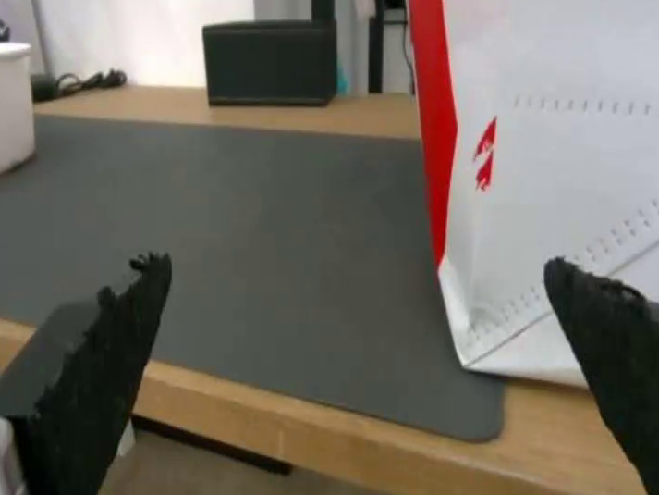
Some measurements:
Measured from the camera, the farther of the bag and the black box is the black box.
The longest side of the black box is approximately 0.214 m.
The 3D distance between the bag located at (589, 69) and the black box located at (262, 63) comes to 0.613 m.
